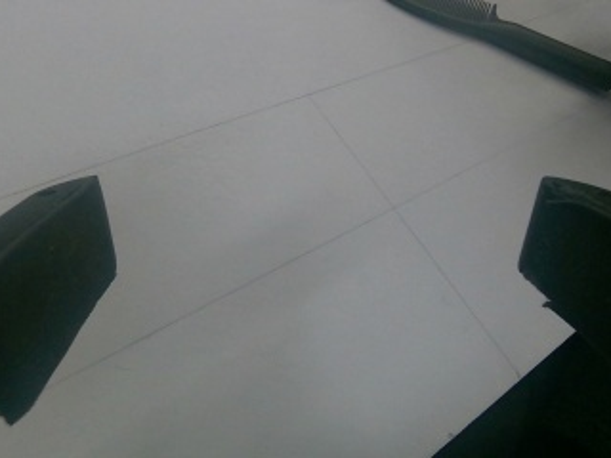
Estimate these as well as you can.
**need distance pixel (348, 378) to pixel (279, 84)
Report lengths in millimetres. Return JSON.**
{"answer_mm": 181}

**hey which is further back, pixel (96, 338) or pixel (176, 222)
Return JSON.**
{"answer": "pixel (176, 222)"}

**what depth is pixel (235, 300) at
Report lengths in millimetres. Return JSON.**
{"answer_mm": 195}

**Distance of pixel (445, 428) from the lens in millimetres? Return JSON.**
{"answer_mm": 190}

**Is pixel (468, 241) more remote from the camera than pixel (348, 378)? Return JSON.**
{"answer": true}

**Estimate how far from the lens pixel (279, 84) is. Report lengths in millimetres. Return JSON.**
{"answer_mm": 265}

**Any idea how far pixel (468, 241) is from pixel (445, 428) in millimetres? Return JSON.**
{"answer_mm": 103}

